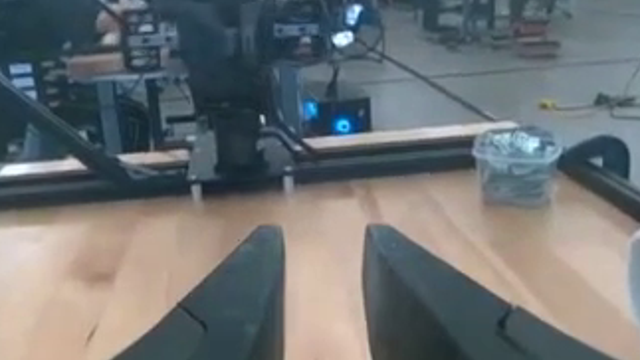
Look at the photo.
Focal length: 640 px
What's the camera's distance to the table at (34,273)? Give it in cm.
57.1 centimeters.
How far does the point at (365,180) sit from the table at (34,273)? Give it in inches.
14.8 inches.
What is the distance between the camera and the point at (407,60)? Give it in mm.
5146 millimeters.
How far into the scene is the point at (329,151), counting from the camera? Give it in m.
0.804 meters.
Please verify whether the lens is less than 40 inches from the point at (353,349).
Yes.
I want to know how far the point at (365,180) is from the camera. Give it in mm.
763 millimeters.
